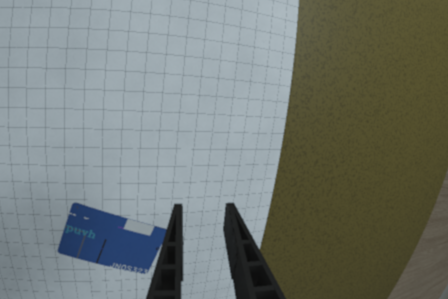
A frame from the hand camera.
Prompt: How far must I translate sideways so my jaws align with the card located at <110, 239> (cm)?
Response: 7.1 cm left

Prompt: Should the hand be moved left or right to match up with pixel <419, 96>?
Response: Right

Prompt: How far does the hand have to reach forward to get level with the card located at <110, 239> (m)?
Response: 0.076 m

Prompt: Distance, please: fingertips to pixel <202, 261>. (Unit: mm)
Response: 167 mm

